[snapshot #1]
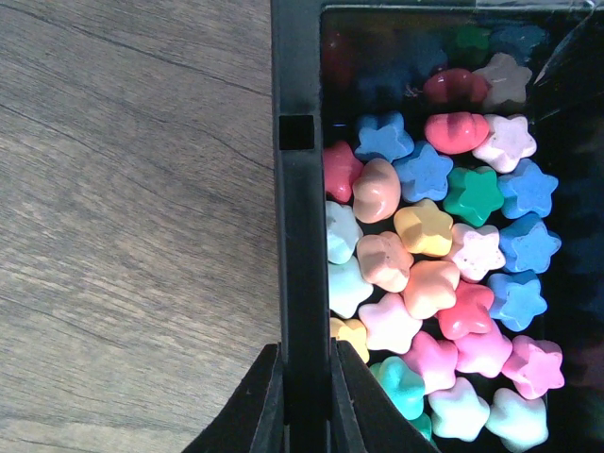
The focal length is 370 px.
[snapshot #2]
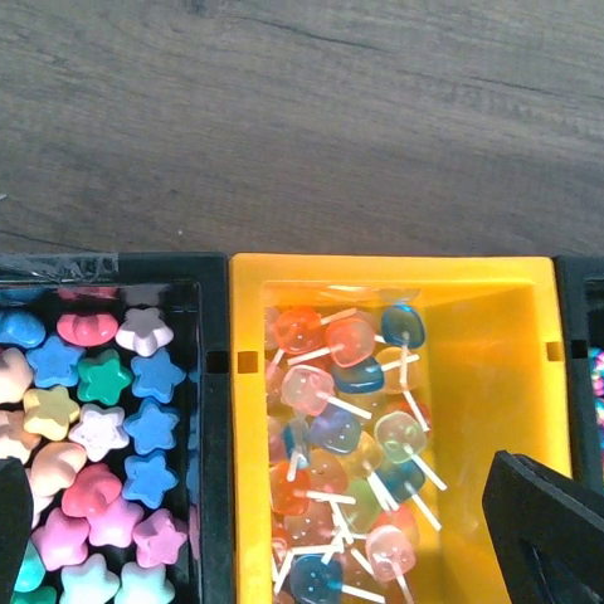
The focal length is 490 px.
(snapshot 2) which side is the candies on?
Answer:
Left.
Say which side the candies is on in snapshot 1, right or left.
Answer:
Right.
